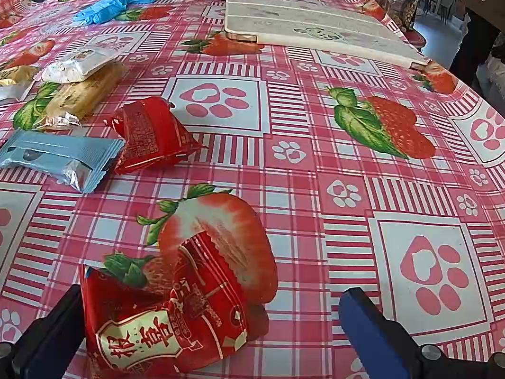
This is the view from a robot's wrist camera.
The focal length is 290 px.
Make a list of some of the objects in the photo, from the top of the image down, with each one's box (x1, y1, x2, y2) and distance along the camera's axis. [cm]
white snack packet: [41, 45, 120, 83], 17.5 cm
red snack packet: [105, 96, 201, 175], 13.7 cm

